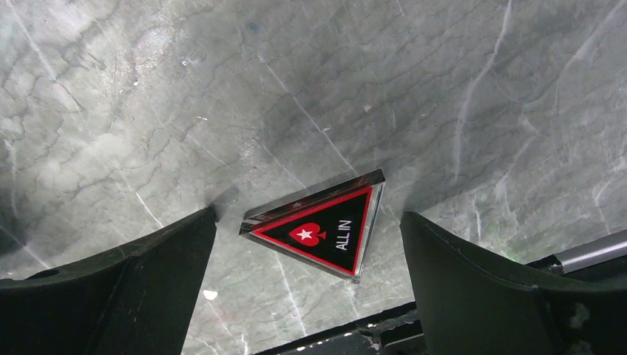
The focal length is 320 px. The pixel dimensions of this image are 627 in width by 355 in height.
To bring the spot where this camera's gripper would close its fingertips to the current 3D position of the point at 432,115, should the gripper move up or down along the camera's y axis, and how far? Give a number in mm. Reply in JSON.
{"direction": "up", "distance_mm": 42}

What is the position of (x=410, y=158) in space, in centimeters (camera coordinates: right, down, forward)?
(3.8, -0.7, 13.5)

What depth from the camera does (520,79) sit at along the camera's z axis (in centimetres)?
11.5

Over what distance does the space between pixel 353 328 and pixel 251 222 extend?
0.12 metres

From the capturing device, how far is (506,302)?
0.216ft

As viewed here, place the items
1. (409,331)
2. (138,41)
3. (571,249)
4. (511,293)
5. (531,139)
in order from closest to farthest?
(511,293), (138,41), (531,139), (571,249), (409,331)

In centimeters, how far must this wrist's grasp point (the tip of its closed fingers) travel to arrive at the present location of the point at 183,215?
5.9

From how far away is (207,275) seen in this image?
17.9cm

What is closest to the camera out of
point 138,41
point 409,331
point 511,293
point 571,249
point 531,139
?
point 511,293

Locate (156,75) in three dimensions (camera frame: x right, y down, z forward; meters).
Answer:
(-0.057, -0.036, 0.112)

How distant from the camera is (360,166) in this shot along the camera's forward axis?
0.448ft

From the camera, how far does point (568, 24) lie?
0.342 ft

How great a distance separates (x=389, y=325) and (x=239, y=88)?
0.18m

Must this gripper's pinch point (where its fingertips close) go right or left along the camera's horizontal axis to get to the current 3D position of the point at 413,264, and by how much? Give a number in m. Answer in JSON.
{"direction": "right", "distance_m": 0.044}

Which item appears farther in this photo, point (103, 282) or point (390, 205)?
point (390, 205)

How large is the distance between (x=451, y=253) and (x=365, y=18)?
77 mm

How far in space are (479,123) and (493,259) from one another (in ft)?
0.19

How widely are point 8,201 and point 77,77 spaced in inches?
3.18

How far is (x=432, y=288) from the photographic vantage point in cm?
10.8

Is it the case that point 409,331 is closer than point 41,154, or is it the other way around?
point 41,154

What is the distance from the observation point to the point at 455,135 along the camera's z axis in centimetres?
12.8

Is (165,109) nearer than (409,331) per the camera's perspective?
Yes

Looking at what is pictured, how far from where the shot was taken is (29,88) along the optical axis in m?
0.12

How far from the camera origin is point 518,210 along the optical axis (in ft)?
0.50

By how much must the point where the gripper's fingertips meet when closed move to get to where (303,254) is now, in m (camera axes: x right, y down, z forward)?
(-0.002, 0.020, 0.009)

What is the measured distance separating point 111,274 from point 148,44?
7.4 centimetres

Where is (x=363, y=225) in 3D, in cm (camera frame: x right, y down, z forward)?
(2.0, 2.3, 14.8)
